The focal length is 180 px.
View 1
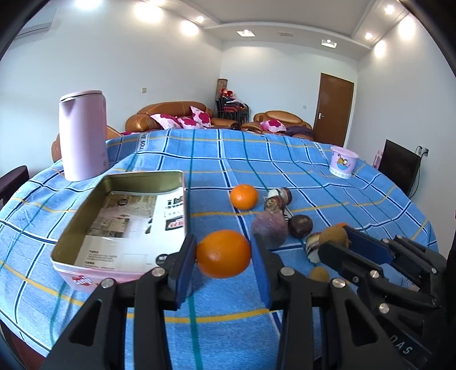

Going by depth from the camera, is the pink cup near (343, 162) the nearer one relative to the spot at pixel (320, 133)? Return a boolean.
True

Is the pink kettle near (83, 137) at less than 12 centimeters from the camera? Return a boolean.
False

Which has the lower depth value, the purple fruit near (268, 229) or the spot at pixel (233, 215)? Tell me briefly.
That's the purple fruit near (268, 229).

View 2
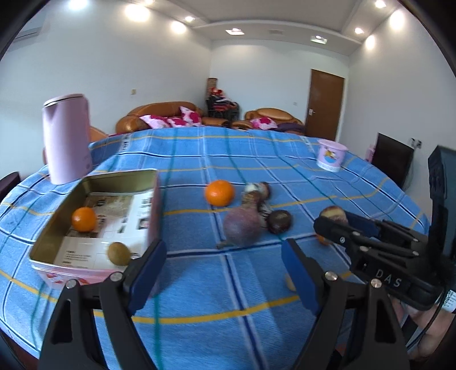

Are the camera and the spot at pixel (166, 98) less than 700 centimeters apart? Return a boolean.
True

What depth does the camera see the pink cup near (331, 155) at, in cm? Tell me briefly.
Roughly 44 centimeters from the viewpoint.

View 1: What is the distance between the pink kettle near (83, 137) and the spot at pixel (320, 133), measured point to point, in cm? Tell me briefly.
approx 449 centimeters

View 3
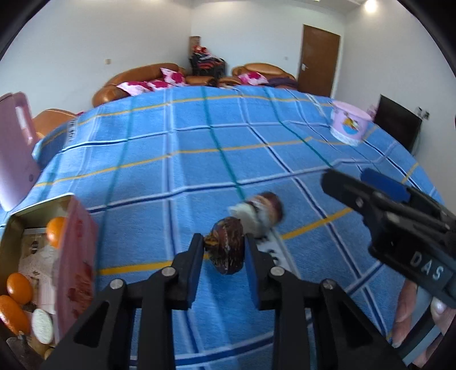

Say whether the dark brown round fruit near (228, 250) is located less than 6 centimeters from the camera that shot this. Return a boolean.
False

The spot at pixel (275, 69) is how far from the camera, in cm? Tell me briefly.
282 centimeters, roughly.

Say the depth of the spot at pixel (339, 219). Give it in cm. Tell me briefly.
It's about 16 centimeters away.

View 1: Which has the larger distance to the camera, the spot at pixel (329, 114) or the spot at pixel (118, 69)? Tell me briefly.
The farther one is the spot at pixel (329, 114).

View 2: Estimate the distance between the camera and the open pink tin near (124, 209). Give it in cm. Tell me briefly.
Depth: 24 centimeters.

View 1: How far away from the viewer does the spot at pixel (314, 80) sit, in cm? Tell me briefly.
That's 307 centimeters.

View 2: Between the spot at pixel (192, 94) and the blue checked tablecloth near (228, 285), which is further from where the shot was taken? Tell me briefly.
The more distant is the spot at pixel (192, 94).

